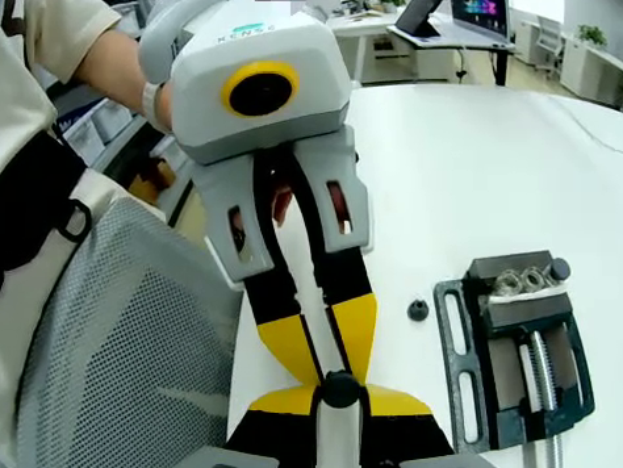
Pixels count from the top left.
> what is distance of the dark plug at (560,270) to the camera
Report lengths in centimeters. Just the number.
14.2
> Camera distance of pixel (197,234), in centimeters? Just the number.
151.2
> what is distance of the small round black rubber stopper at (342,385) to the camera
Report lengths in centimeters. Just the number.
11.0
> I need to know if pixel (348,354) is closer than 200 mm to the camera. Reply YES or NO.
YES
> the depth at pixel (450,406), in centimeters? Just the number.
16.0
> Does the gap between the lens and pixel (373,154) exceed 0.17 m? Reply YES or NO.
YES
